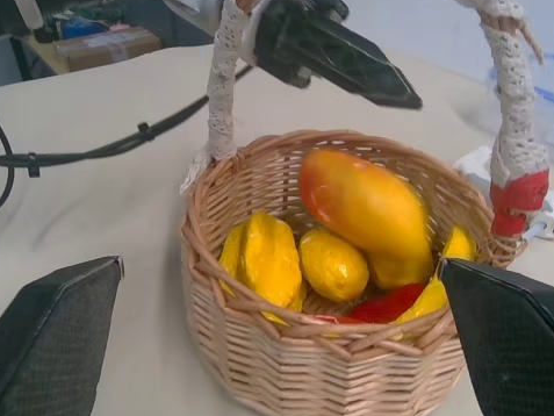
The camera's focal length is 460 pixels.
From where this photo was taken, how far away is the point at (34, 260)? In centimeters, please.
I'd estimate 37 centimeters.
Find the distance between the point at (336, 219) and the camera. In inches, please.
Close to 13 inches.
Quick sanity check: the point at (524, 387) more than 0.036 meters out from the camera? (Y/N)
Y
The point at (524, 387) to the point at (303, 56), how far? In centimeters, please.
I get 22 centimeters.
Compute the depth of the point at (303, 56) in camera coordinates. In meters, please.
Roughly 0.26 meters.
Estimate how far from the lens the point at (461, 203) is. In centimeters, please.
I'd estimate 32 centimeters.
